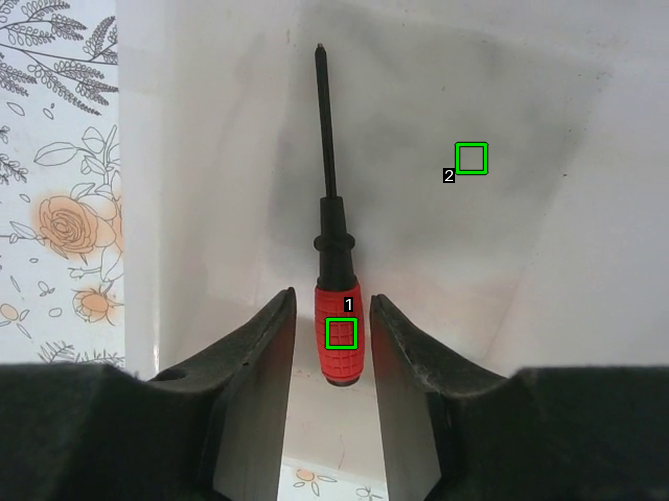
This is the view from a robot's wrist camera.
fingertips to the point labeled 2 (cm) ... 7
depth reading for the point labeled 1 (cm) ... 15
